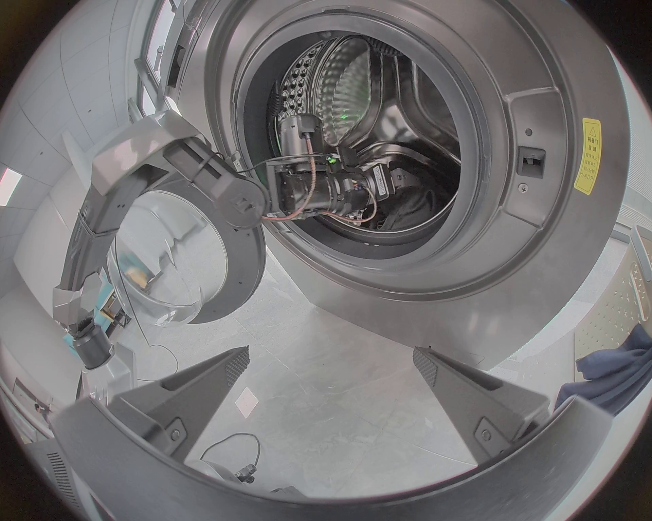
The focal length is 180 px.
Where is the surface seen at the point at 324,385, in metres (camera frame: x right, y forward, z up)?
(-0.006, 0.440, -0.357)

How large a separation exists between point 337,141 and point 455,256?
44.6 centimetres

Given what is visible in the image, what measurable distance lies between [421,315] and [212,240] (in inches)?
16.52

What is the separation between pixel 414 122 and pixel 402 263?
1.029ft

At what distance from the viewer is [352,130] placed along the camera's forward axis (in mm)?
385

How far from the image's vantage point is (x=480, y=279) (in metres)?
0.16

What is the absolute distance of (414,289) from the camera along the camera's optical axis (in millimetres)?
252

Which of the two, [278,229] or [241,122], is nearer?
[241,122]

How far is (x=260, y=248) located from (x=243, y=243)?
1.64 inches

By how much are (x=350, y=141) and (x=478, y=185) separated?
410 mm

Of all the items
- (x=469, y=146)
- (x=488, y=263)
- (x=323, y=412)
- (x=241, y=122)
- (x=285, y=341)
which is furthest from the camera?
(x=285, y=341)

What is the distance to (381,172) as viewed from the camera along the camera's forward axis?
242mm

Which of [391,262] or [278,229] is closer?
[391,262]

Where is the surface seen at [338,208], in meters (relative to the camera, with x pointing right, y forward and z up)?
(0.015, 0.218, 0.065)

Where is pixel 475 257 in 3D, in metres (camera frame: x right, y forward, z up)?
(0.157, 0.151, 0.003)

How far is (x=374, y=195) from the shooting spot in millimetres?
253

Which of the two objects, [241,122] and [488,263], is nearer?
[488,263]

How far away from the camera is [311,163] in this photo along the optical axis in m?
0.18

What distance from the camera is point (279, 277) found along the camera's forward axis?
86.9 centimetres

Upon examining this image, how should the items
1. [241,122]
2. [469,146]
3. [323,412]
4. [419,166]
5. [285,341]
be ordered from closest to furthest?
[469,146] < [241,122] < [419,166] < [323,412] < [285,341]

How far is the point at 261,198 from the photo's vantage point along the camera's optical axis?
17.8 centimetres

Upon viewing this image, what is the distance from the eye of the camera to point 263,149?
0.847 ft

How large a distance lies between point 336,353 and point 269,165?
20.22 inches
